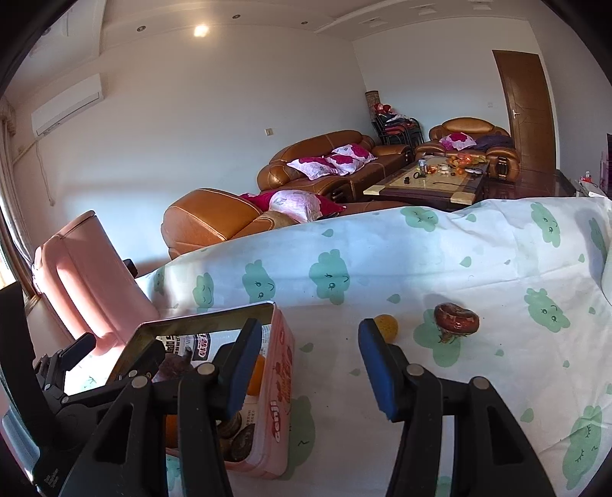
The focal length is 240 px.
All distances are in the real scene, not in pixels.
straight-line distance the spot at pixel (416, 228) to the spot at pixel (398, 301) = 81 mm.
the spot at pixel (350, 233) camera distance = 264 mm.
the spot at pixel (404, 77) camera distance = 2911 mm.
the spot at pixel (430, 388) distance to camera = 62 mm.
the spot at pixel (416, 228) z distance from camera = 232 mm.
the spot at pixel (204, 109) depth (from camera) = 1924 mm.
